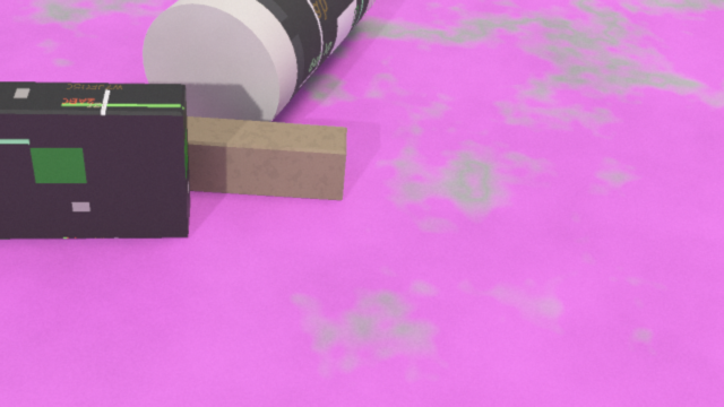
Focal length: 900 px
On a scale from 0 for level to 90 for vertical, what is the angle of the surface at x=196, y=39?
90°
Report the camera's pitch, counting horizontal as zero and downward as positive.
37°
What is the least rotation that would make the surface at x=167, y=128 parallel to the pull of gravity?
0°
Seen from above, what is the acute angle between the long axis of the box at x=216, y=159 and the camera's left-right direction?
0°
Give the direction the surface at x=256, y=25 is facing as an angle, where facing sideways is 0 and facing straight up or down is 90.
54°
